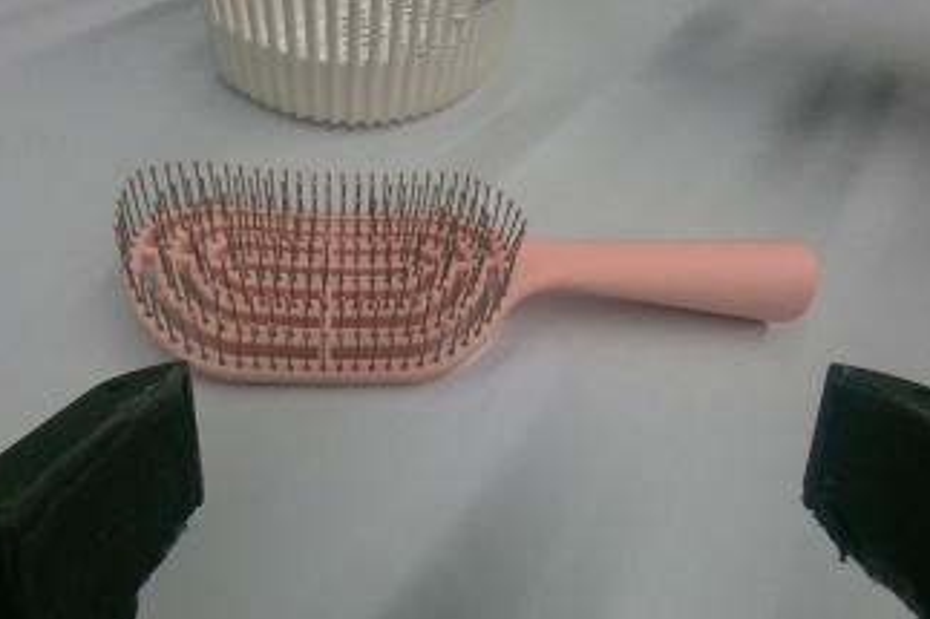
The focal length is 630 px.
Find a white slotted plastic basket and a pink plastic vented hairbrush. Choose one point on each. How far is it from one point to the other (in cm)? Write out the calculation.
White slotted plastic basket: pixel (346, 61), depth ~ 23.8 cm
Pink plastic vented hairbrush: pixel (312, 277), depth ~ 19.8 cm
Offset in the image plane ~ 8.7 cm
Depth offset = 23.8 - 19.8 = 4.0 cm
Straight-line distance = sqrt(offset in the image plane**2 + depth offset**2) = sqrt(8.7**2 + 4.0**2) = 9.6 cm
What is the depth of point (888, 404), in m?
0.074
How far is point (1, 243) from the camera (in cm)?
20.9
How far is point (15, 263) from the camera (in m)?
0.205
